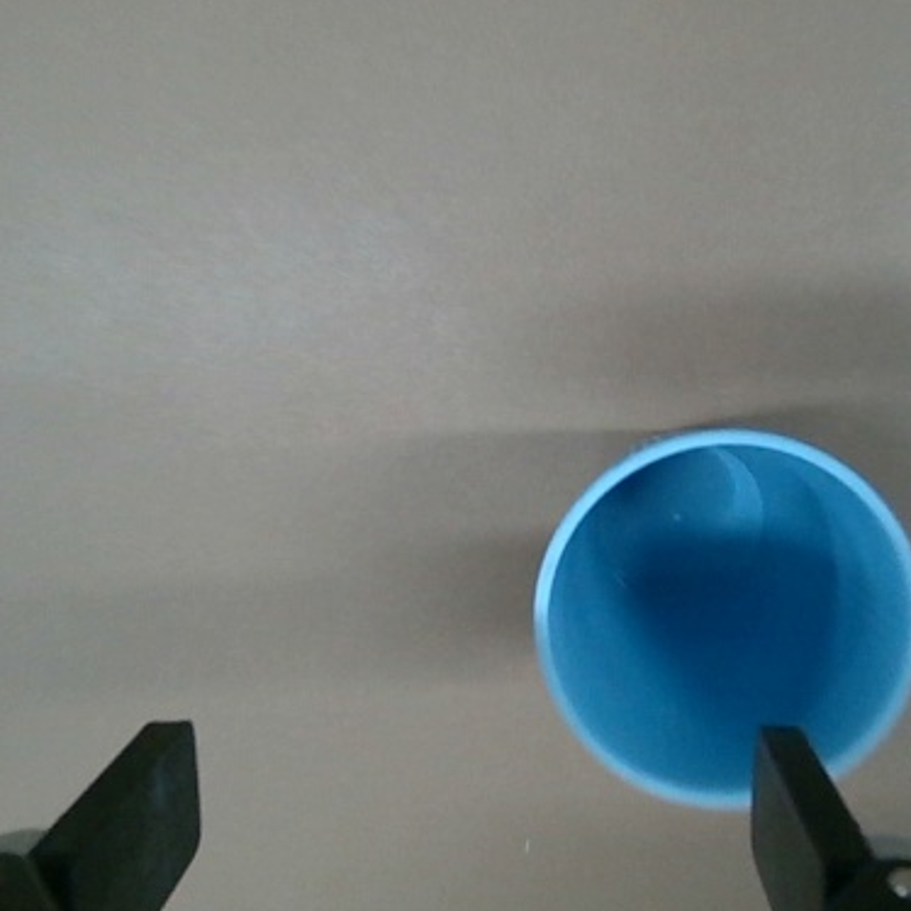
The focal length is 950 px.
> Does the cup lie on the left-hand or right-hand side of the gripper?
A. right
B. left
A. right
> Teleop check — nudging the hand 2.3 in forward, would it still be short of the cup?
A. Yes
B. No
A. Yes
